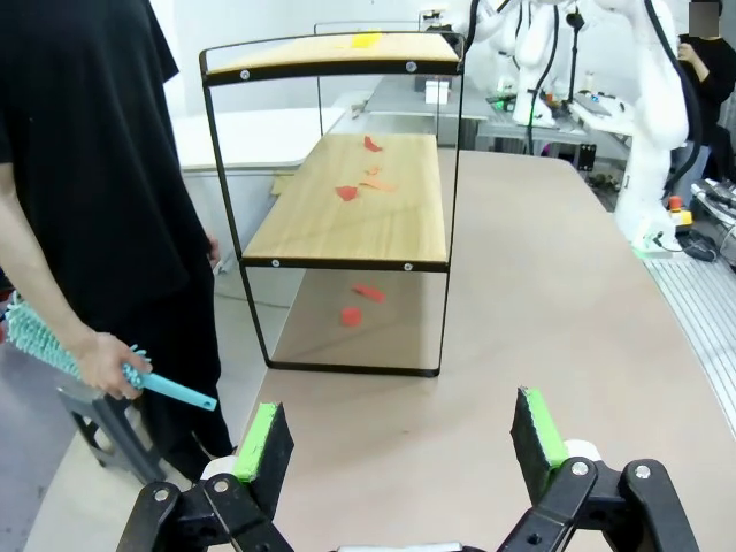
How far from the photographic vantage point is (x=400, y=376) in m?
0.480

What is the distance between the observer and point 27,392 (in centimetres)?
141.2

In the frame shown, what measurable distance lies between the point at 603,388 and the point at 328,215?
0.391 meters

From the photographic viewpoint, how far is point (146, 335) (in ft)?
2.183

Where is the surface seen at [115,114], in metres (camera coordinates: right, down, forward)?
(-0.357, -0.234, 0.471)

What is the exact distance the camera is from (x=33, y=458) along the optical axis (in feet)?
3.806

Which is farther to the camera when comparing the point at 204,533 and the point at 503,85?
the point at 503,85

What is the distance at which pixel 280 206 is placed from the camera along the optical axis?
482mm

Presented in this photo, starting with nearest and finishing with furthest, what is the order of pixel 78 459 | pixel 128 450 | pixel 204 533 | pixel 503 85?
1. pixel 204 533
2. pixel 128 450
3. pixel 78 459
4. pixel 503 85

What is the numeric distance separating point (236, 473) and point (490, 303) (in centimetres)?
52.9

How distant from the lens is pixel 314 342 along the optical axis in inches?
20.82

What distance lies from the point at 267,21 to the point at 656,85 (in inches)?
91.98

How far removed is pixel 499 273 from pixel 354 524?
1.457 ft

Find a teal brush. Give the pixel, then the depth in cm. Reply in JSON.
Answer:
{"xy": [40, 336], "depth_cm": 49.1}

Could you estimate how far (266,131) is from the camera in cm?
130.2

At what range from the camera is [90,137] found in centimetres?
45.7

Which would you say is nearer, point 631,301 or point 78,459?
point 631,301

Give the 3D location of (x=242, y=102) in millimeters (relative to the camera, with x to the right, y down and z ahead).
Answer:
(-712, -979, 2062)
